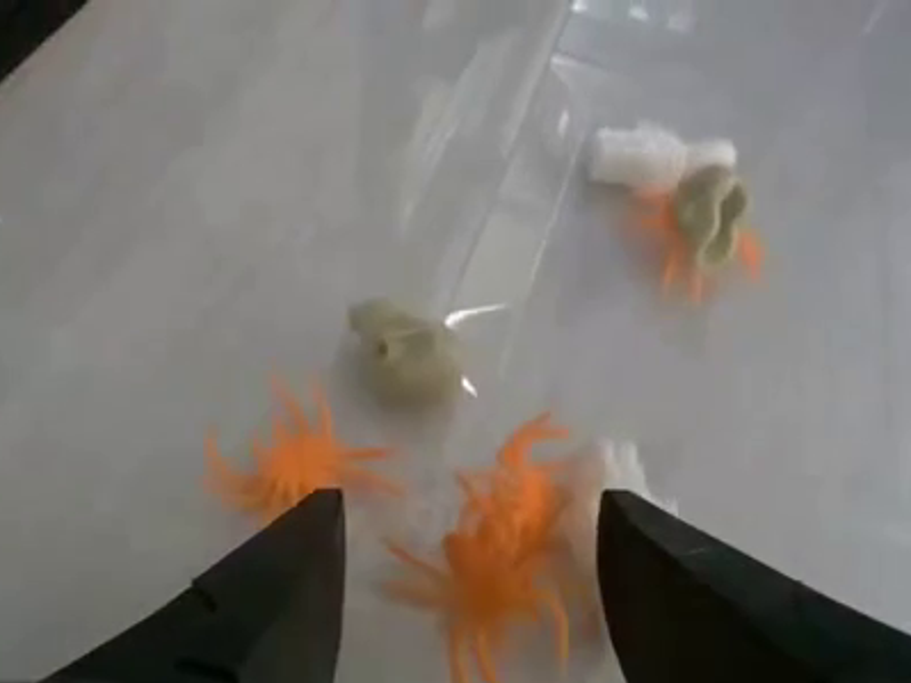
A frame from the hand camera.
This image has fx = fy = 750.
> Should the hand be moved left or right to match up with the orange spider @ (309, 464)? Reply in plain English.
With the gripper as reference, the orange spider @ (309, 464) sits to the left.
> how far ahead of the gripper tips is the orange spider @ (309, 464) along its axis
Answer in m. Reply in plain English.
For the fingertips to be even with the orange spider @ (309, 464), the arm must advance 0.024 m.
